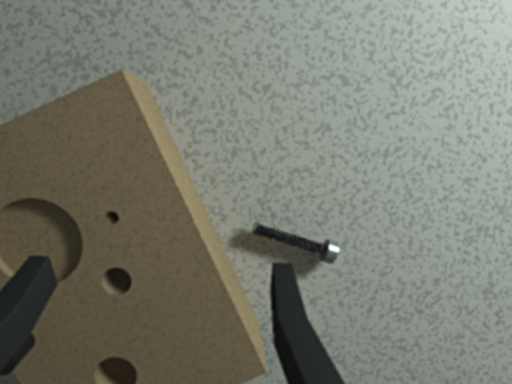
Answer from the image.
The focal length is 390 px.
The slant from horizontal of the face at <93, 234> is 0 degrees.
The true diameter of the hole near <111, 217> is 0.7cm.
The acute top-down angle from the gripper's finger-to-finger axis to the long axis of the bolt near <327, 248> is 17 degrees.
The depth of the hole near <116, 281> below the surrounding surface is 1.4cm.
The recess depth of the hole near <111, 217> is 1.0cm.
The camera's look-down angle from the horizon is 79 degrees.
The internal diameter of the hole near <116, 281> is 1.5cm.
